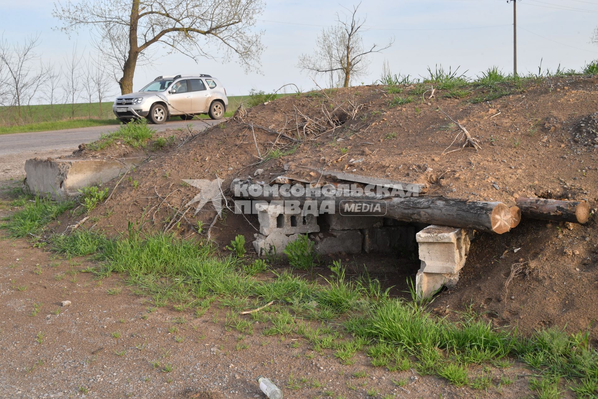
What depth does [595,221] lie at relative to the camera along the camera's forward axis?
153 inches

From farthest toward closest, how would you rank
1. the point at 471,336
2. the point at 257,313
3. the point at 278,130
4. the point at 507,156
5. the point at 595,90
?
the point at 278,130 → the point at 595,90 → the point at 507,156 → the point at 257,313 → the point at 471,336

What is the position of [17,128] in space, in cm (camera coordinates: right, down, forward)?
(-988, -248, 1655)

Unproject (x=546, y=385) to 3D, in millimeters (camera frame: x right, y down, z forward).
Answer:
(1459, 1097, 2781)

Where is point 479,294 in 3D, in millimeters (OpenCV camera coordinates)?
(1454, 760, 3789)

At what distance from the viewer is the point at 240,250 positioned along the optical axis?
5.31m

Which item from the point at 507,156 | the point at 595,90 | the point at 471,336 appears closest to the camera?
the point at 471,336

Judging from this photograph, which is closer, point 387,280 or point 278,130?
point 387,280

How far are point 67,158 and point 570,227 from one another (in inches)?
277

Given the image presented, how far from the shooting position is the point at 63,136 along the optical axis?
14.2 m

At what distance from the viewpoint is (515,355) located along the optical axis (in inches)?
125

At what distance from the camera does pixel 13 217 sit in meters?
6.59

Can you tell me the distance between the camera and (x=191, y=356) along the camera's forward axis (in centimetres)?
333

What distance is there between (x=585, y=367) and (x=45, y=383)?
3.37 meters

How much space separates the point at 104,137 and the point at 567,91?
23.1ft

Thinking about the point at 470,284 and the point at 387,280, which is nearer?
the point at 470,284

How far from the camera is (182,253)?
16.8 ft

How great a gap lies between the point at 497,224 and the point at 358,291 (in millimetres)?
1335

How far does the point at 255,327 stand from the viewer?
3.78m

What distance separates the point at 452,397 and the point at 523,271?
1469mm

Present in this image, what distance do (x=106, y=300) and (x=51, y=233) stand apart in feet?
7.65

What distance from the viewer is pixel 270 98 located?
8453 millimetres

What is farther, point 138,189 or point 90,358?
point 138,189
